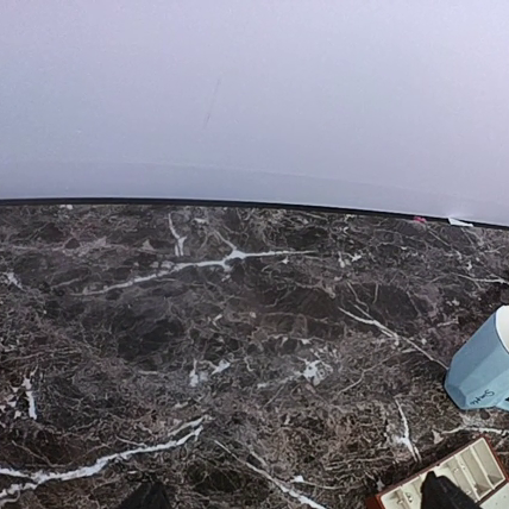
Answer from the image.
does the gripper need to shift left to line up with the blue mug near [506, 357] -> No
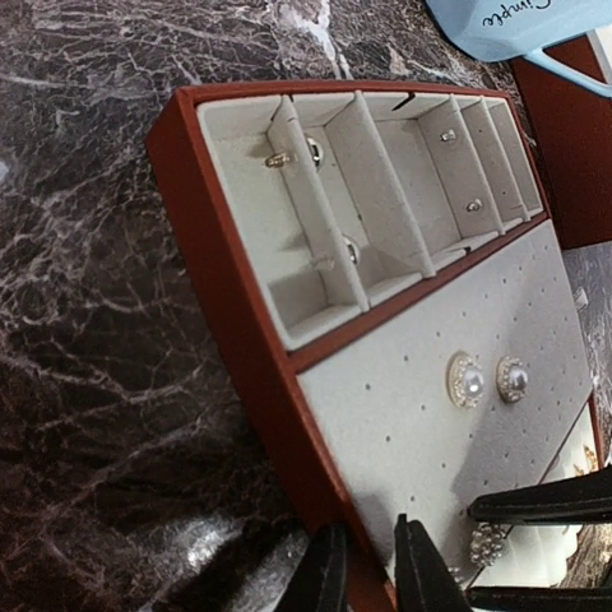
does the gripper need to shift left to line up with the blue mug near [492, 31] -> No
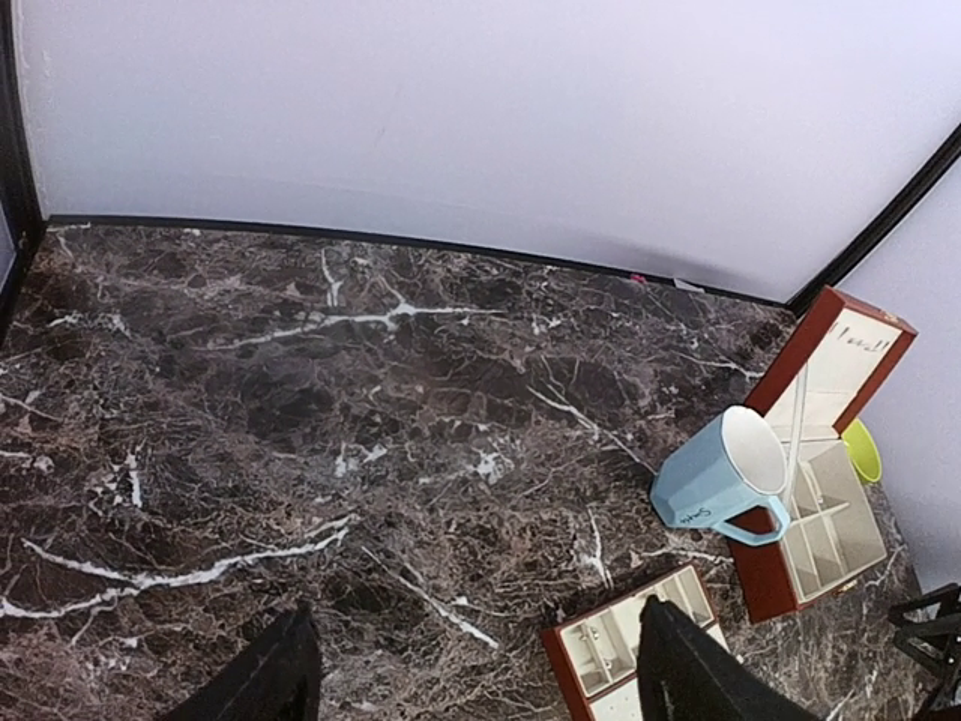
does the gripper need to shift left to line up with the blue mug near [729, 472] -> No
